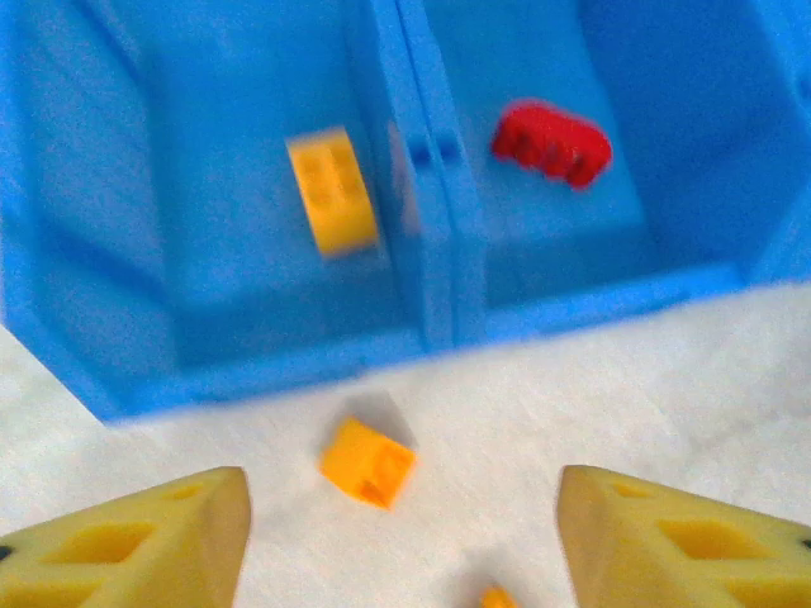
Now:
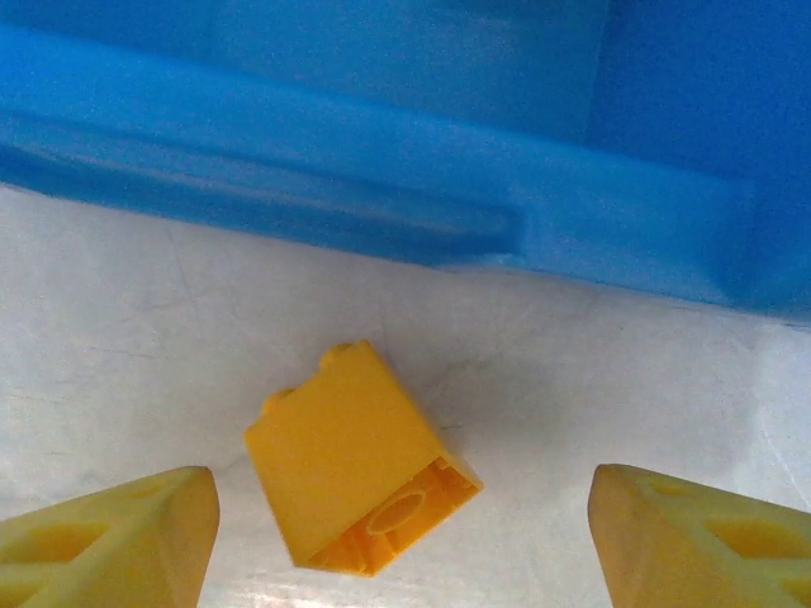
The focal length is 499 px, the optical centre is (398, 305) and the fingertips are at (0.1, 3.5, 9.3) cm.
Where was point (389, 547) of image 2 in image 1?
[388, 493]
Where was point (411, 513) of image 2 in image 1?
[389, 472]
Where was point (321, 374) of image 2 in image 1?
[342, 431]
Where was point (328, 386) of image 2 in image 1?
[345, 434]
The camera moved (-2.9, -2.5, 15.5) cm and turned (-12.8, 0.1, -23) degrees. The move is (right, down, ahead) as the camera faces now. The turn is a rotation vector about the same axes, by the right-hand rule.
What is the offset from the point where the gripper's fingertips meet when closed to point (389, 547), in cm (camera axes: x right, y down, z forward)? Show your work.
In image 1: (388, 493)
Lens distortion: small
Corrected for the turn = (388, 493) rotated by (12.8, -0.1, 23) degrees = (340, 359)
Parallax in y = 359 - 547 = -188 px
Pixels from centre = 359 - 305 = 54 px
Depth = (focal length × move down - pixels from centre × move ahead) / parallax = (499 × (-2.5) - 54 × 15.5) / (-188) = (-1247.5 - 837) / (-188) = -2084.5 / (-188) = 11.1 cm
Right of the camera = (x - centre x) × depth / focal length = (389 - 398) × 11.1 / 499 = -0.2 cm
Down from the camera = (y - centre y) × depth / focal length = (547 - 305) × 11.1 / 499 = 5.4 cm
Offset = (right, down, depth) - fingertips = (-0.2, 5.4, 11.1) - (0.1, 3.5, 9.3) = (-0.3, 1.9, 1.8) cm
Would the fingertips close on that exact spot? no
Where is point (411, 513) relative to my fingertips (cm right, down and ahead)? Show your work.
In image 1: (389, 472)
Lens distortion: small
Corrected for the turn = (389, 472) rotated by (12.8, -0.1, 23) degrees = (348, 342)
Parallax in y = 342 - 513 = -171 px
Pixels from centre = 342 - 305 = 37 px
Depth = (focal length × move down - pixels from centre × move ahead) / parallax = (499 × (-2.5) - 37 × 15.5) / (-171) = (-1247.5 - 573.5) / (-171) = -1821 / (-171) = 10.6 cm
Right of the camera = (x - centre x) × depth / focal length = (411 - 398) × 10.6 / 499 = 0.3 cm
Down from the camera = (y - centre y) × depth / focal length = (513 - 305) × 10.6 / 499 = 4.4 cm
Offset = (right, down, depth) - fingertips = (0.3, 4.4, 10.6) - (0.1, 3.5, 9.3) = (0.2, 0.9, 1.3) cm
Would the fingertips close on that exact spot? maybe
